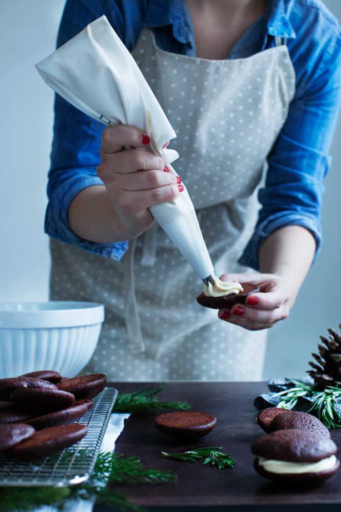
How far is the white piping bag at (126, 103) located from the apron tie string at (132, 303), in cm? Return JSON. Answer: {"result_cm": 49.7}
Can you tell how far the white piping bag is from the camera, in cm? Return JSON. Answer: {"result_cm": 69.1}
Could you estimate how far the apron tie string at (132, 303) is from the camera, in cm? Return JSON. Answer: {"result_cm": 111.3}
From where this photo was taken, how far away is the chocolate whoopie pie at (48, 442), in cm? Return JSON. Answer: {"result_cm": 57.2}
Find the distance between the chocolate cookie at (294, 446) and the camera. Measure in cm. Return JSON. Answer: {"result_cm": 57.3}
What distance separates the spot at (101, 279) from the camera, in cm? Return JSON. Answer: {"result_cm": 115.9}
